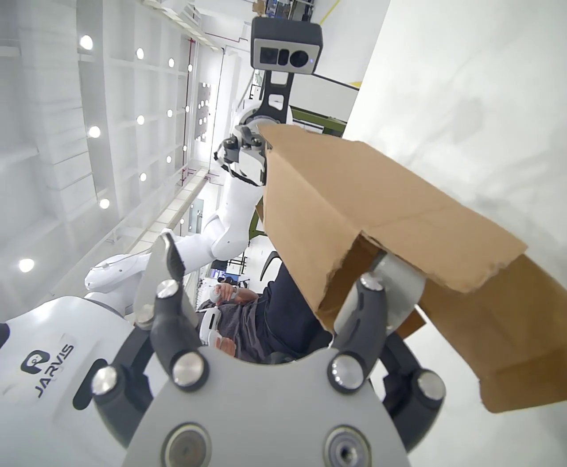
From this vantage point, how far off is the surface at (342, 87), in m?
Somewhere near 1.37 meters.
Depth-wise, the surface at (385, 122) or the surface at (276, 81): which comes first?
Looks like the surface at (276, 81).
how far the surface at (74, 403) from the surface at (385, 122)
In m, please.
That's roughly 0.65 meters.
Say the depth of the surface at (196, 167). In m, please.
Estimated at 7.22 meters.
